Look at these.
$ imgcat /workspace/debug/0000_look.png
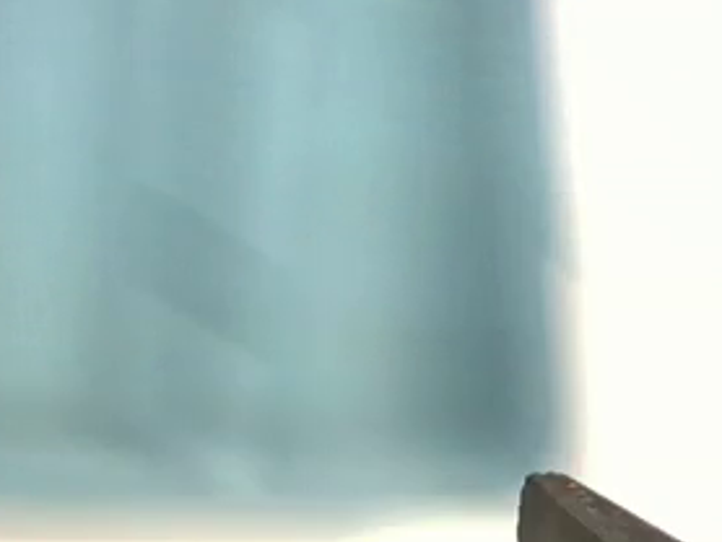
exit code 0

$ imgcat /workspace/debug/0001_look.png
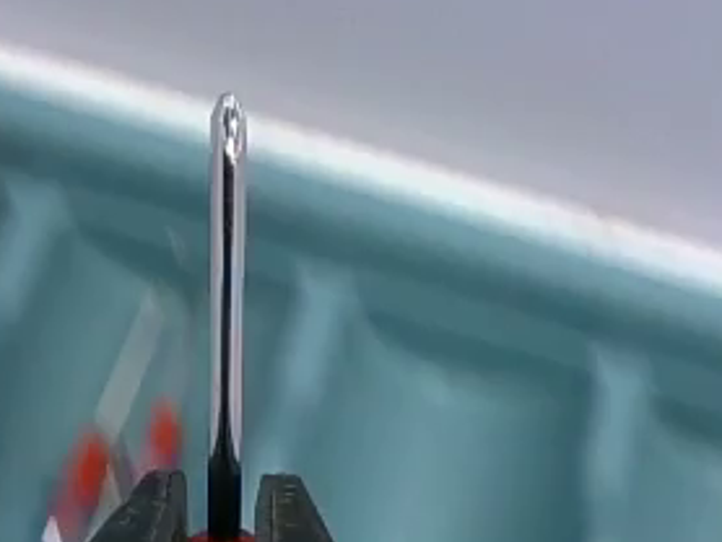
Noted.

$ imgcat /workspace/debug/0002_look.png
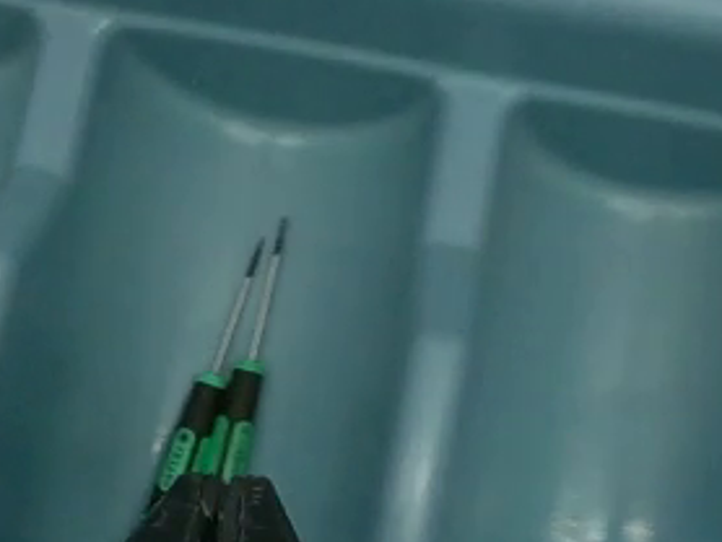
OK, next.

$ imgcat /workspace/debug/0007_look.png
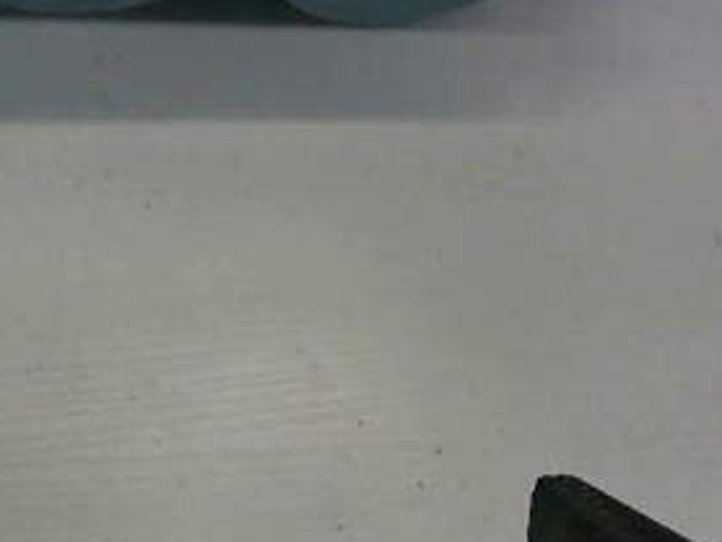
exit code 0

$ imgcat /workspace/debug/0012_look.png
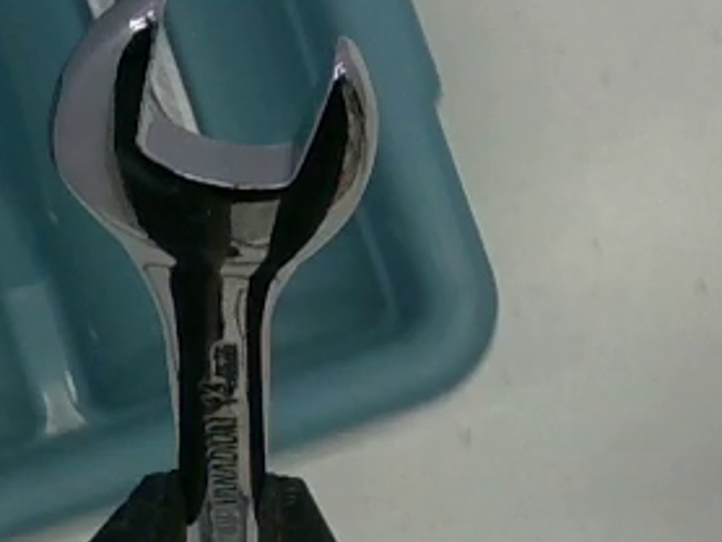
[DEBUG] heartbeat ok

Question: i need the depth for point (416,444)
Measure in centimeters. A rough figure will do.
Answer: Roughly 37 cm

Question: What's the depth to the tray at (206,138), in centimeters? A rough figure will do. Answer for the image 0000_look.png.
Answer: Roughly 41 cm

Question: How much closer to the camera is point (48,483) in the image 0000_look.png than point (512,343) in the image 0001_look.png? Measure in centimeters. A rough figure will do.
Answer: 10 cm

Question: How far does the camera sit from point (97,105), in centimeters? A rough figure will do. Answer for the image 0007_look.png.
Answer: Roughly 38 cm

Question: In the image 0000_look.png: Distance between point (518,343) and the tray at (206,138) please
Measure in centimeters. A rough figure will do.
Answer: Roughly 15 cm

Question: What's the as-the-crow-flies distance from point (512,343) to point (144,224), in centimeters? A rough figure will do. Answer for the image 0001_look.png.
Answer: Roughly 15 cm

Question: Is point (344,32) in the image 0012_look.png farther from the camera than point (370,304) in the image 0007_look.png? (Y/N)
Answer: N

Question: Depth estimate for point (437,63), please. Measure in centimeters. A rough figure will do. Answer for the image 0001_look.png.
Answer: Roughly 41 cm

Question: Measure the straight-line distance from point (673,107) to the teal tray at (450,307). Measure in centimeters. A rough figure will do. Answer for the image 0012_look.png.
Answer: Roughly 15 cm

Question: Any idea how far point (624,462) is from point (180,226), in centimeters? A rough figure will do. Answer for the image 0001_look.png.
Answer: Roughly 19 cm

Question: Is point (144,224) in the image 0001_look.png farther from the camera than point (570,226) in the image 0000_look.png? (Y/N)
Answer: N

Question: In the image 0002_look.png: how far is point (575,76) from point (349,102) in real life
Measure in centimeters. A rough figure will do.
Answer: Roughly 7 cm

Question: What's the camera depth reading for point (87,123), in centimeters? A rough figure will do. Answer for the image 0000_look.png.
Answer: Roughly 40 cm

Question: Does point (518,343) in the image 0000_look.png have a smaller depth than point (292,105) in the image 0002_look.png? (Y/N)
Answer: N

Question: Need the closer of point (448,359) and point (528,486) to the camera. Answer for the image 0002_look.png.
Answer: Point (448,359)

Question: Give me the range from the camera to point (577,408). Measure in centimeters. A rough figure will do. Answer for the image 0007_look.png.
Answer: Roughly 42 cm

